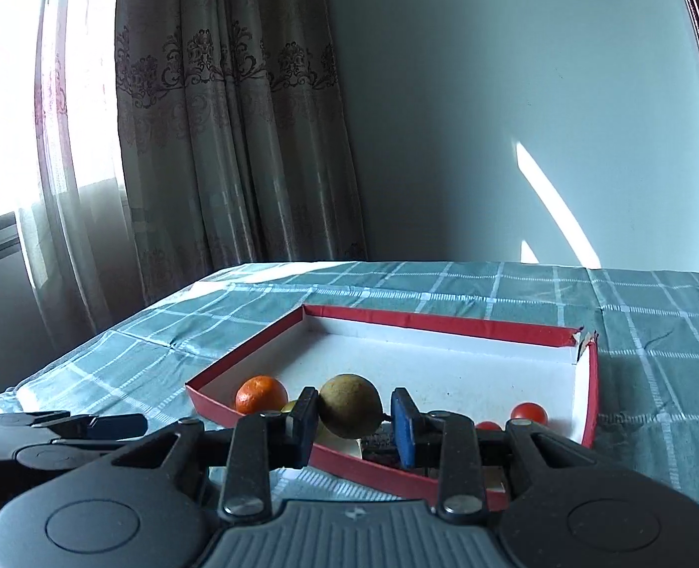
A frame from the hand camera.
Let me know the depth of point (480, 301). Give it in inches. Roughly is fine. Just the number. 18
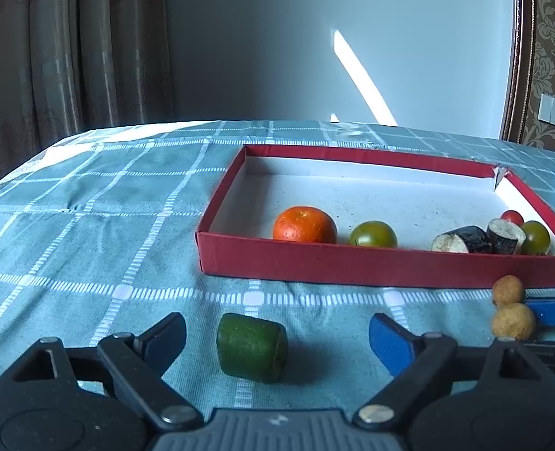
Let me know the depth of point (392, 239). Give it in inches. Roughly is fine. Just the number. 9
